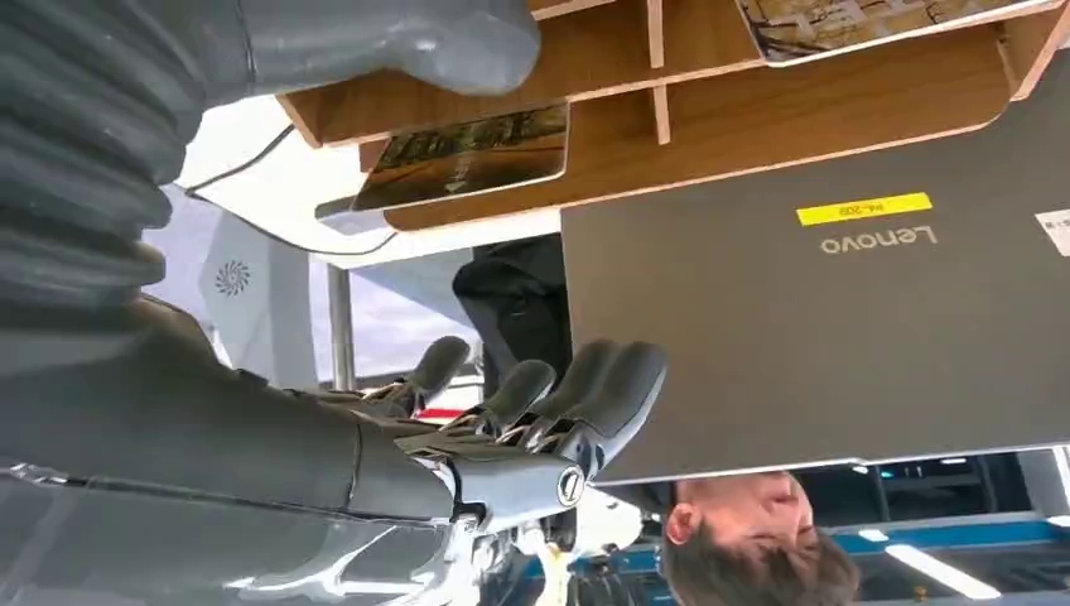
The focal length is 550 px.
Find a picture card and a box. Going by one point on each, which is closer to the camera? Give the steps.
Picture card: pixel (468, 152), depth ≈ 14.2 cm
Box: pixel (808, 114), depth ≈ 16.3 cm
Compare the depths: 14.2 < 16.3
Answer: picture card
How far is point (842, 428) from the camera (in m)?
0.26
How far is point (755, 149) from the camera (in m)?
0.16
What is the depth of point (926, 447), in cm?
24.5
